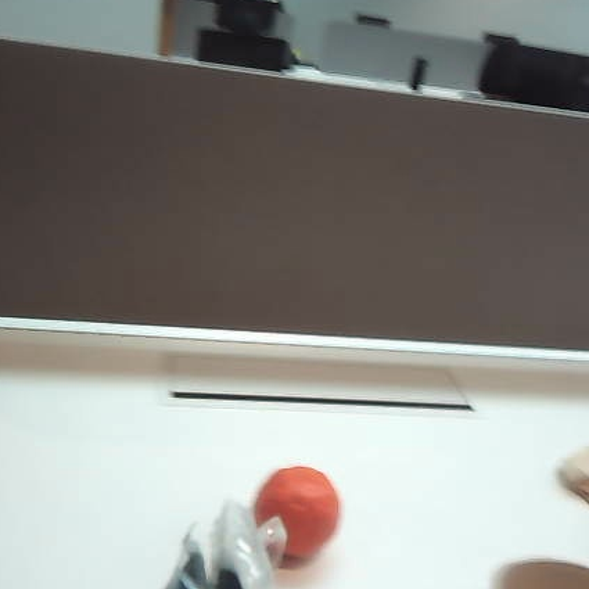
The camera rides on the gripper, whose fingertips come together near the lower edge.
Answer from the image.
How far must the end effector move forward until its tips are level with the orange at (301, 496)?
31cm
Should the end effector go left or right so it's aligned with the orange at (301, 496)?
right
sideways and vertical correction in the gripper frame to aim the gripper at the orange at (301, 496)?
right: 3cm, then down: 28cm
